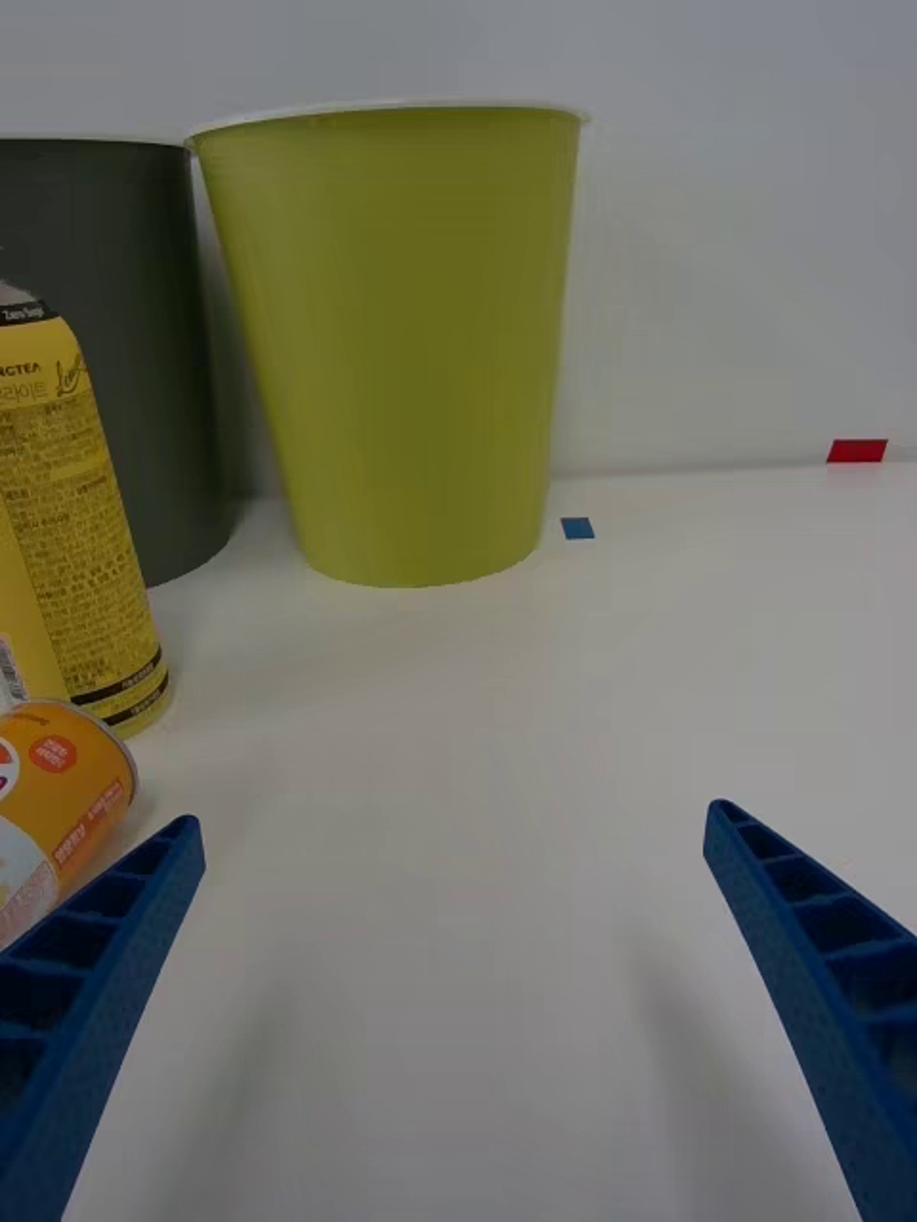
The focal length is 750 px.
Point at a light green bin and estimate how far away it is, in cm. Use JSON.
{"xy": [402, 316], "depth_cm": 35.1}
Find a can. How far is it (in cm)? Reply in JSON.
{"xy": [62, 787], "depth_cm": 22.5}
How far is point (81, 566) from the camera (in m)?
0.276
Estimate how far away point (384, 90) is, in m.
0.460
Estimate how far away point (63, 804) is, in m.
0.224
